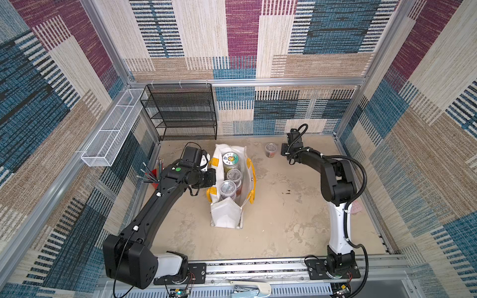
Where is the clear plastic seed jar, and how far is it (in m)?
(271, 148), 1.111 m
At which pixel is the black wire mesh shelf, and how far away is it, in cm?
(177, 111), 112.2 cm
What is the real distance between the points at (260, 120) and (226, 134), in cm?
24.5
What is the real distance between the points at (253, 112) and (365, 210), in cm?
78.0
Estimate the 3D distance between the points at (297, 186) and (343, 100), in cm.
56.6
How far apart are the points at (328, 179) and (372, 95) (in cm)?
62.5
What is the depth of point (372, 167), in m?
0.961
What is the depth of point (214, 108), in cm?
106.6
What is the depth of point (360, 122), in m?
1.043
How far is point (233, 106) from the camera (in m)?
1.100
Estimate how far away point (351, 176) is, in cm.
61.6
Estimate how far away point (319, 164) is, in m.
0.673
